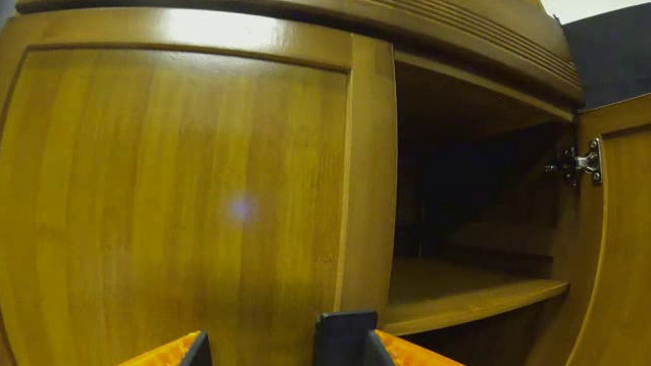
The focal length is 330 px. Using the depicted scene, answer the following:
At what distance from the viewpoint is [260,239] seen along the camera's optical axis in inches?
6.80

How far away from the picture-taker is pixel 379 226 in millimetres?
198

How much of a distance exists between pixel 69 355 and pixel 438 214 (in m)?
0.54

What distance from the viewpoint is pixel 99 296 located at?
13.7 centimetres

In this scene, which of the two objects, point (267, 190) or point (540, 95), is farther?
point (540, 95)

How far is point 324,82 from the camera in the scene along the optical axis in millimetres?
195

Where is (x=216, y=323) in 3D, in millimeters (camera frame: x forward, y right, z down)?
(159, -59, 90)

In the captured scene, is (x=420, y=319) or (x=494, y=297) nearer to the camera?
(x=420, y=319)

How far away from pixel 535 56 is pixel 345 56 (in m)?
0.24

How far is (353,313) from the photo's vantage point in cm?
16.7

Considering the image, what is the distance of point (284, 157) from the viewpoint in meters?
0.18

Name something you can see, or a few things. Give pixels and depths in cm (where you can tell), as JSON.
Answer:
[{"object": "metal hinge", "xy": [583, 163]}, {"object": "wooden shelf", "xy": [465, 294], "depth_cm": 26.6}]

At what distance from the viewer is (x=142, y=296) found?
0.15 m

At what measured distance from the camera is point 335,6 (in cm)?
20.0

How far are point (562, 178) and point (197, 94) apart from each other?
1.289 feet

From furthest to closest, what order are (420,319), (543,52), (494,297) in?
(543,52) → (494,297) → (420,319)

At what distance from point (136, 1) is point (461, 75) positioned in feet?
0.87

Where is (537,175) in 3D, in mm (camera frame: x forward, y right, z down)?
(358, 275, -11)
